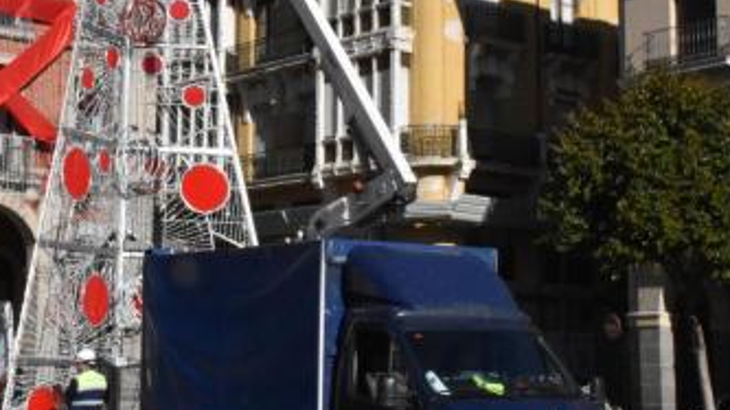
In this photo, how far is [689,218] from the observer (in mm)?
26692

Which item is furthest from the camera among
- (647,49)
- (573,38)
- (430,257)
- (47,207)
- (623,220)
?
(573,38)

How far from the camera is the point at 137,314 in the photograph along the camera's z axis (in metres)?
19.3

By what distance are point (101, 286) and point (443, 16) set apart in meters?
21.2

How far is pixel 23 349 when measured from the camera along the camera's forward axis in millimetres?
18933

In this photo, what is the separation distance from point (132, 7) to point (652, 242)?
460 inches

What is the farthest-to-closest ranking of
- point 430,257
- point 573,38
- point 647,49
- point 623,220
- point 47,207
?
1. point 573,38
2. point 647,49
3. point 623,220
4. point 47,207
5. point 430,257

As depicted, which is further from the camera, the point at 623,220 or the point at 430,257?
the point at 623,220

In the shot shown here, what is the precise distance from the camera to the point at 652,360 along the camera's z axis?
30918mm

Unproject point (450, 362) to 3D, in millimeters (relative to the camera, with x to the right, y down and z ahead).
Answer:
(785, 1455, 13167)

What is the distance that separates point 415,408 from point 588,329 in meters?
28.7

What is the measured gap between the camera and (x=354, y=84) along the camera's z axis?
53.9ft

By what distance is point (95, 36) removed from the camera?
19.8 metres

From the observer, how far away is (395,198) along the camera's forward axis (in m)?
16.5

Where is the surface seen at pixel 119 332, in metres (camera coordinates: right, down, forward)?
(-3.33, 1.73, 19.10)

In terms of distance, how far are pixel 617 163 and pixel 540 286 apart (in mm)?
13196

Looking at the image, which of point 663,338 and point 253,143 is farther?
point 253,143

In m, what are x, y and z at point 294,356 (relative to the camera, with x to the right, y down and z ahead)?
(-0.70, 1.50, 14.07)

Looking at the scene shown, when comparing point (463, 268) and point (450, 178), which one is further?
point (450, 178)

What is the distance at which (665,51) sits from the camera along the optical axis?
32.3 meters

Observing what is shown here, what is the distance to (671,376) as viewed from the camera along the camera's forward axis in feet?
101

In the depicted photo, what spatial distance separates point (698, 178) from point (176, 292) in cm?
1338

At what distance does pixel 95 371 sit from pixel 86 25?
510cm
